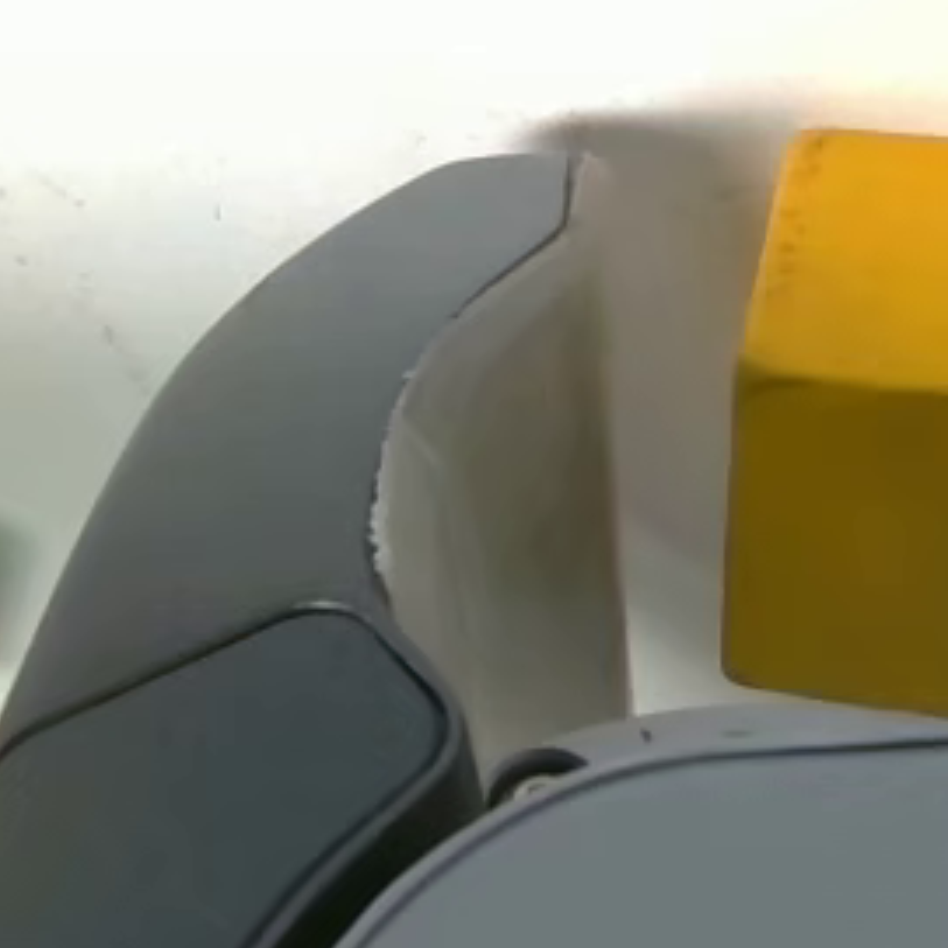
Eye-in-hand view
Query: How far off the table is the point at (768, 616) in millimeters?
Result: 46 mm.
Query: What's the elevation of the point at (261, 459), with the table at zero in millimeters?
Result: 68 mm.
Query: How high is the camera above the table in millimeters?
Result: 124 mm.
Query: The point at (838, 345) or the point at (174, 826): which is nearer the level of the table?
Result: The point at (838, 345).
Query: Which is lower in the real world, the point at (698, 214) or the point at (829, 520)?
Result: The point at (698, 214).
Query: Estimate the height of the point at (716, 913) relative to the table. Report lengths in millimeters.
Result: 94 mm.
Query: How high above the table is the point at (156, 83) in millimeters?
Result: 0 mm.
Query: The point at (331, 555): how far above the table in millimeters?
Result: 75 mm.
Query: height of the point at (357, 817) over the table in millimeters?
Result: 90 mm.
